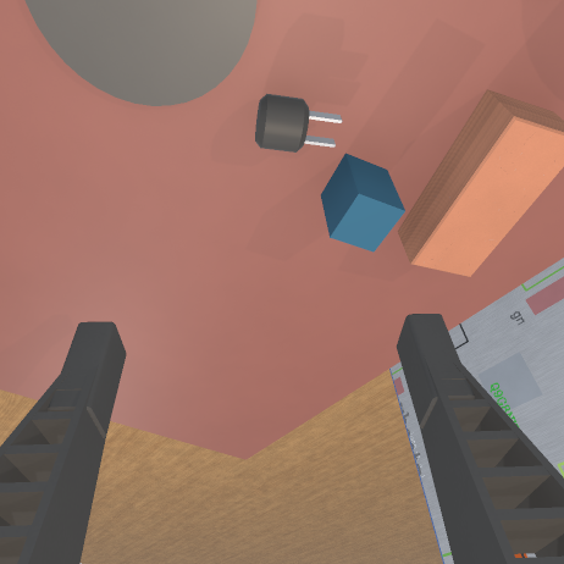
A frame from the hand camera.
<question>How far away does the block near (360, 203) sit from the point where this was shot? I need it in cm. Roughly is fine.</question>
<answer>22</answer>
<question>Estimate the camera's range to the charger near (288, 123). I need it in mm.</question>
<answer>205</answer>
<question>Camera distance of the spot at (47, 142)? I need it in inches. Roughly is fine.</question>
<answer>9</answer>
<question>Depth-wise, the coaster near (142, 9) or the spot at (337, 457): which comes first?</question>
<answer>coaster near (142, 9)</answer>
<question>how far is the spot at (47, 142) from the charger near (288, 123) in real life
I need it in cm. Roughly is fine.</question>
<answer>13</answer>
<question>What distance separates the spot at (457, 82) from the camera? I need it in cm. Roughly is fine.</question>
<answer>22</answer>
